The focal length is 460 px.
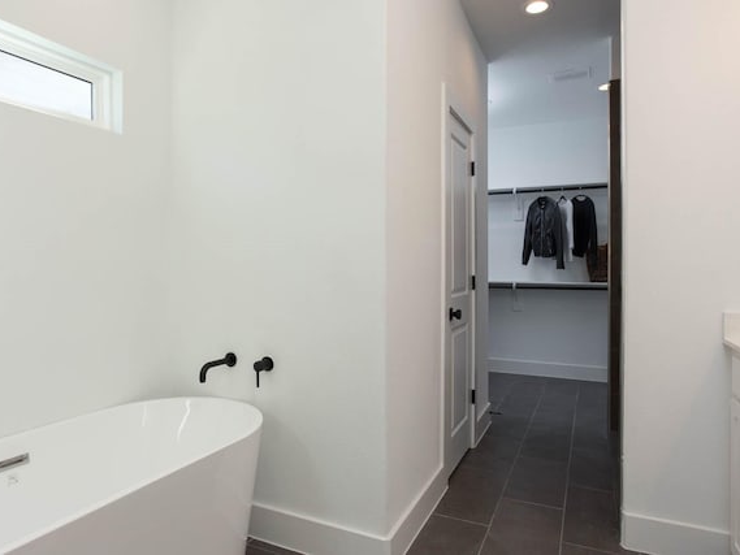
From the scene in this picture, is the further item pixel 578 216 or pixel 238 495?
pixel 578 216

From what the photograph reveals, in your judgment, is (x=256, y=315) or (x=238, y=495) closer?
(x=238, y=495)

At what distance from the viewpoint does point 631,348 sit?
6.55ft

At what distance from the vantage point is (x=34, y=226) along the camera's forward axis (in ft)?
5.97

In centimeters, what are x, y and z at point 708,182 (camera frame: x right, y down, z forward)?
(135, -38, 189)

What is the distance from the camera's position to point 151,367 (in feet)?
7.67

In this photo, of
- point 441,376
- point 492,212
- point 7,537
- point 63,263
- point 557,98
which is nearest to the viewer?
point 7,537

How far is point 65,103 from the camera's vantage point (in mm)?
2091

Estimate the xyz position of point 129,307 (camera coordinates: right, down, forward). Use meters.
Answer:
(-1.17, 0.15, 2.22)

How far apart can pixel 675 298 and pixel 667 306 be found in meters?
0.04

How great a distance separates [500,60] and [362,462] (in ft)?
10.6

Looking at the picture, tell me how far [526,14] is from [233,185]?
2213 millimetres

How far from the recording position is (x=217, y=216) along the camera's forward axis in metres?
2.26

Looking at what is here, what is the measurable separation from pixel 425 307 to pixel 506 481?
122cm

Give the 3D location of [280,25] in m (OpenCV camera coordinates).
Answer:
(-0.41, -1.15, 2.10)

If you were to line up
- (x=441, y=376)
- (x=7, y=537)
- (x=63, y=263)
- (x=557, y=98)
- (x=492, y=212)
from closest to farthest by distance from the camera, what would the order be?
(x=7, y=537) < (x=63, y=263) < (x=441, y=376) < (x=557, y=98) < (x=492, y=212)

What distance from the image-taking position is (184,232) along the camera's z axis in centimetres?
236

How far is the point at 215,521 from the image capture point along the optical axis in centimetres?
157

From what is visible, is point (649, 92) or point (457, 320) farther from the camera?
point (457, 320)

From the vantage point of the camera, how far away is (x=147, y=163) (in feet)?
7.55

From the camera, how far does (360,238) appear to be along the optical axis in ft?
6.24

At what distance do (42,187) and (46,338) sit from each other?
0.62 metres

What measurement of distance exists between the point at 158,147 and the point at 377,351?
1.56 m
